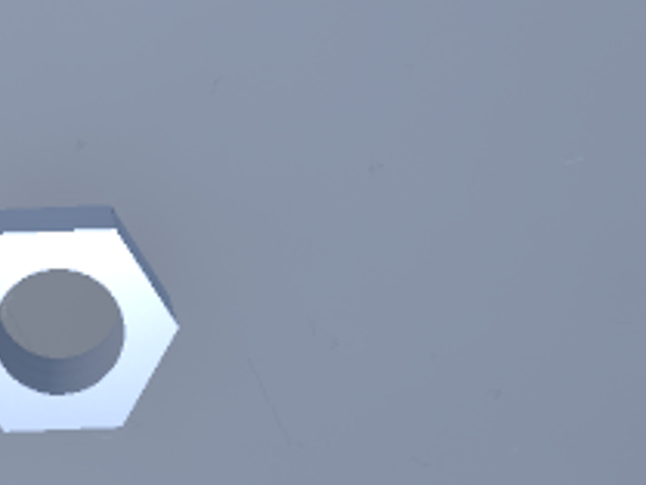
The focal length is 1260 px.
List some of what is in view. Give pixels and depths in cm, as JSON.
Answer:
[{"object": "nut", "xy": [41, 378], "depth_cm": 19.8}]

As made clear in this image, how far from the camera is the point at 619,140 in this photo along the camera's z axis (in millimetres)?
218

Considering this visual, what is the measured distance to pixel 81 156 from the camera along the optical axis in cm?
20.1

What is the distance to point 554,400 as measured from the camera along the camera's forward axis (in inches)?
8.98

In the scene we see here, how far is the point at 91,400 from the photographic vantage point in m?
0.194

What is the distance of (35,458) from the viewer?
212 millimetres

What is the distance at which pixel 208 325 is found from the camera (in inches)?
8.37
